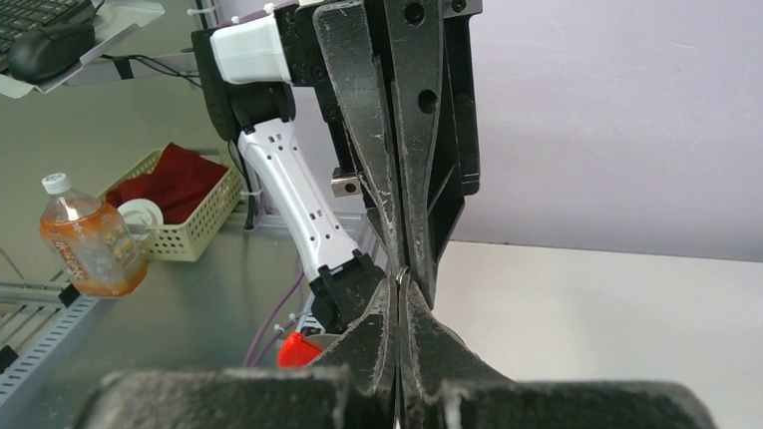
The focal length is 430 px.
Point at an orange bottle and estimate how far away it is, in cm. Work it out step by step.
Pixel: (86, 234)
Endpoints: (48, 175), (125, 293)
Apparent size = √((125 - 48)² + (293 - 175)²) = 141 px
Actual size ≈ 19.9 cm
Depth = focal length · actual size / apparent size = 430 · 19.9 / 141 = 60.7 cm
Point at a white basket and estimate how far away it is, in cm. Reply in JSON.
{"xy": [177, 241], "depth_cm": 71.2}
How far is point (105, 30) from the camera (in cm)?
50.8
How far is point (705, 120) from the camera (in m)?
0.661
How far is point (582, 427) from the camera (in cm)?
3.1
